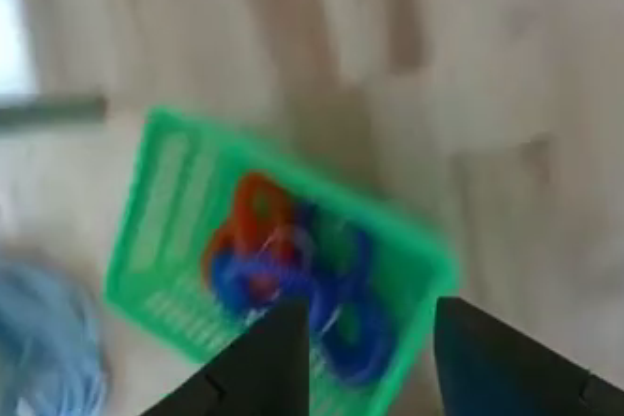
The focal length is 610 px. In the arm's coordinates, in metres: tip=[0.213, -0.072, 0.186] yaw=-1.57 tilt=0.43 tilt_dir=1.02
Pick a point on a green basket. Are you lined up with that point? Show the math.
Green basket: at (193, 156)
Where the gripper would land: (484, 219)
Error right in the image ≈ -0.139 m
Error up in the image ≈ 0.029 m
Image right, in the arm's axes = (cos(yaw), sin(yaw)) = (cos(-1.57), sin(-1.57)) = (0.001, -1.000)
Image up, in the arm's axes = (-sin(yaw), cos(yaw)) = (1.000, 0.001)
Move = error right · image right + error up · image up = -0.139 · (0.001, -1.000) + 0.029 · (1.000, 0.001) = (0.029, 0.139) m
Goal = tip + move = (0.213, -0.072) + (0.029, 0.139) = (0.242, 0.067) m
Distance to move = √(0.029² + 0.139²) = 0.142 m
Lined up (within 0.02 m)? 0.142 ≥ 0.02, so no
